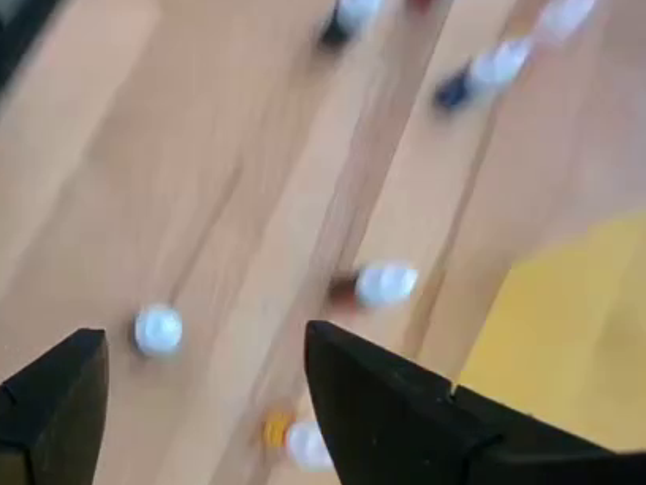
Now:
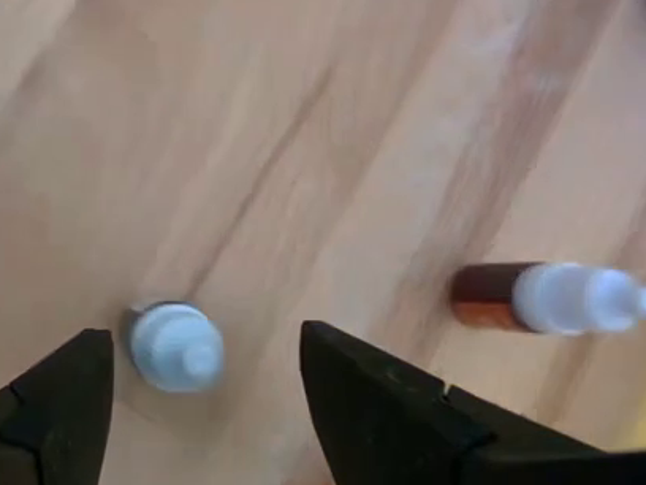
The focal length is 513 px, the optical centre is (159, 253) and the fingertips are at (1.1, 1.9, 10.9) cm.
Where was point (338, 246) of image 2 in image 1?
[256, 270]
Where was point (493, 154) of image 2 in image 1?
[347, 206]
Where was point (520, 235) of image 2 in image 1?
[373, 249]
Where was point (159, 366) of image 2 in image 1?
[152, 345]
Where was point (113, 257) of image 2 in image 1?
[120, 287]
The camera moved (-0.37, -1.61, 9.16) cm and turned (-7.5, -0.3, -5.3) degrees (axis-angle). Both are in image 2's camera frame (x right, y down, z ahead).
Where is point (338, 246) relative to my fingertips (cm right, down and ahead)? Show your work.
In image 1: (256, 270)
Lens distortion: small
Without the rotation = (256, 270) rotated by (7.5, 0.3, 5.3) degrees = (260, 212)
Disparity in x = 260 - 338 = -78 px
Pixels from centre = 260 - 159 = 101 px
Depth = (focal length * move right - pixels from centre * move ahead) / disparity = (513 * (-0.37) - 101 * 9.16) / (-78) = (-189.81 - 925.16) / (-78) = -1114.97 / (-78) = 14.3 cm
Right of the camera = (x - centre x) * depth / focal length = (338 - 159) * 14.3 / 513 = 5.0 cm
Down from the camera = (y - centre y) * depth / focal length = (246 - 253) * 14.3 / 513 = -0.2 cm
Offset = (right, down, depth) - fingertips = (5.0, -0.2, 14.3) - (1.1, 1.9, 10.9) = (3.9, -2.1, 3.4) cm
Between the fingers? no
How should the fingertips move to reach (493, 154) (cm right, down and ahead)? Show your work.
In image 1: (347, 206)
Lens distortion: small
Without the rotation = (347, 206) rotated by (7.5, 0.3, 5.3) degrees = (360, 155)
Disparity in x = 360 - 493 = -133 px
Pixels from centre = 360 - 159 = 201 px
Depth = (focal length * move right - pixels from centre * move ahead) / disparity = (513 * (-0.37) - 201 * 9.16) / (-133) = (-189.81 - 1841.16) / (-133) = -2030.97 / (-133) = 15.3 cm
Right of the camera = (x - centre x) * depth / focal length = (493 - 159) * 15.3 / 513 = 10.0 cm
Down from the camera = (y - centre y) * depth / focal length = (154 - 253) * 15.3 / 513 = -3.0 cm
Offset = (right, down, depth) - fingertips = (10.0, -3.0, 15.3) - (1.1, 1.9, 10.9) = (8.9, -4.9, 4.4) cm
Between the fingers? no
